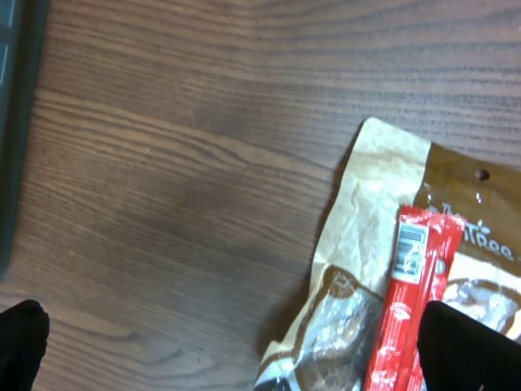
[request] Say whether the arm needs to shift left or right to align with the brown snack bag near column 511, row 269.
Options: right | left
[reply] right
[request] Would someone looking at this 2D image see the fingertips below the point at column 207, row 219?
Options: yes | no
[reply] yes
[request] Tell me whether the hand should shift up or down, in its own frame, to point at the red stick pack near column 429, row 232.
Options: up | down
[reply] down
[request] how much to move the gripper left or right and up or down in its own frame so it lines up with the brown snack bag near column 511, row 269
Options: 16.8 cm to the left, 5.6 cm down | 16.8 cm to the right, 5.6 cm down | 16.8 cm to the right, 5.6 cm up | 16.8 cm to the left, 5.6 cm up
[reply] 16.8 cm to the right, 5.6 cm down
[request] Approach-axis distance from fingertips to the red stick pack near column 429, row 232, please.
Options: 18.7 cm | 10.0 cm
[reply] 10.0 cm
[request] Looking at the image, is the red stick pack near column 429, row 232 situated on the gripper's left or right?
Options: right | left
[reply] right
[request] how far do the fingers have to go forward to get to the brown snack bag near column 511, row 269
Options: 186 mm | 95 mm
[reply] 95 mm
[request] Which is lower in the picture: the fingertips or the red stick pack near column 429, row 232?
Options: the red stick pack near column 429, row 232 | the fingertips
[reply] the fingertips
